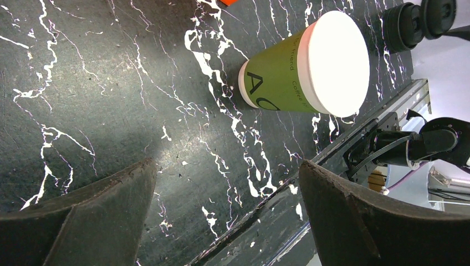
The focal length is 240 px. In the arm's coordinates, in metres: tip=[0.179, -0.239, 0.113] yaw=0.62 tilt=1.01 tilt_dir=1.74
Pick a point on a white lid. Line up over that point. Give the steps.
White lid: pixel (338, 55)
Going straight down, the gripper lands at: (168, 152)
Error right in the image ≈ 0.100 m
Error up in the image ≈ 0.083 m
Image right, in the arm's axes = (cos(yaw), sin(yaw)) = (cos(0.62), sin(0.62)) = (0.814, 0.581)
Image up, in the arm's axes = (-sin(yaw), cos(yaw)) = (-0.581, 0.814)
Move = error right · image right + error up · image up = 0.100 · (0.814, 0.581) + 0.083 · (-0.581, 0.814) = (0.033, 0.126) m
Target = tip + move = (0.179, -0.239) + (0.033, 0.126) = (0.212, -0.113) m
Distance to move = √(0.033² + 0.126²) = 0.130 m
Lined up before the move (within 0.02 m)? 0.130 ≥ 0.02, so no
